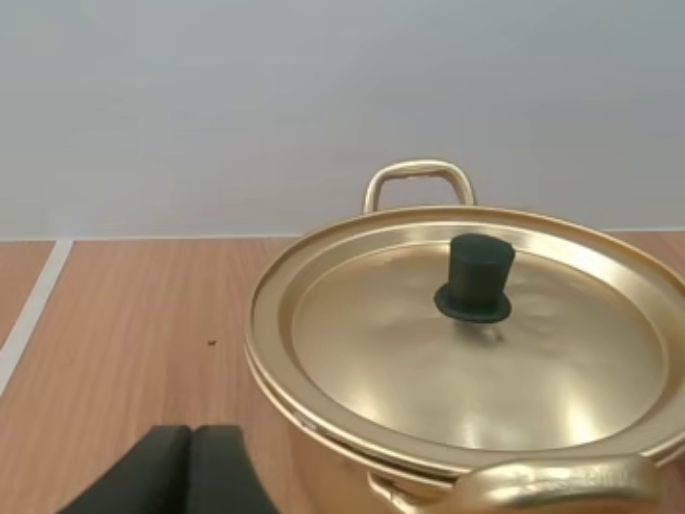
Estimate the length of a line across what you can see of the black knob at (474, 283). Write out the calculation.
True size ≈ 3.1 cm
Opposite edges: (471, 322), (478, 236)
Size in the image = √((478 − 471)² + (322 − 236)²) = 86 px
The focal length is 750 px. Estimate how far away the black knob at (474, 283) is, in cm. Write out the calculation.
Distance from the camera = focal length × true size / size in the image = 750 × 3.1 / 86 = 27.0 cm
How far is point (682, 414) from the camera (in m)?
0.222
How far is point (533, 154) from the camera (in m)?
0.461
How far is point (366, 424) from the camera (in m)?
0.230
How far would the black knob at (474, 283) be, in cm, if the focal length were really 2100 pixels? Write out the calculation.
Distance from the camera = focal length × true size / size in the image = 2100 × 3.1 / 86 = 75.7 cm
